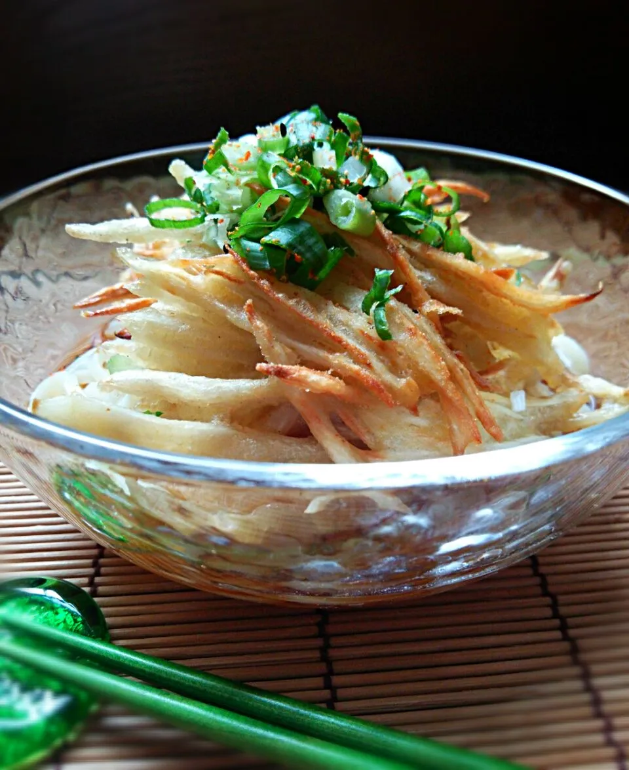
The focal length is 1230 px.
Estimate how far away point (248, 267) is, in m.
0.269
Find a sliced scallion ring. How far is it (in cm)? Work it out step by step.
Pixel: (173, 204)
Opposite edges: (145, 211), (204, 215)
Apparent size = √((204 − 145)² + (215 − 211)²) = 59 px
Physical size ≈ 1.5 cm
Depth = focal length × physical size / apparent size = 1230 × 1.5 / 59 = 31.3 cm
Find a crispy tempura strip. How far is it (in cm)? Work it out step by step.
Pixel: (177, 433)
Opposite edges: (37, 410), (325, 458)
Apparent size = √((325 − 37)² + (458 − 410)²) = 292 px
Physical size ≈ 6.2 cm
Depth = focal length × physical size / apparent size = 1230 × 6.2 / 292 = 26.1 cm
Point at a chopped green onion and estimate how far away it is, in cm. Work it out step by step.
Pixel: (262, 206)
Opposite edges: (232, 235), (305, 190)
Apparent size = √((305 − 232)² + (235 − 190)²) = 86 px
Physical size ≈ 1.9 cm
Depth = focal length × physical size / apparent size = 1230 × 1.9 / 86 = 27.2 cm
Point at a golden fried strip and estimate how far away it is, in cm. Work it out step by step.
Pixel: (495, 280)
Opposite edges: (398, 237), (590, 300)
Apparent size = √((590 − 398)² + (300 − 237)²) = 202 px
Physical size ≈ 4.7 cm
Depth = focal length × physical size / apparent size = 1230 × 4.7 / 202 = 28.6 cm
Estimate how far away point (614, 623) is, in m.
0.262
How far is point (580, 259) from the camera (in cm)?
35.8
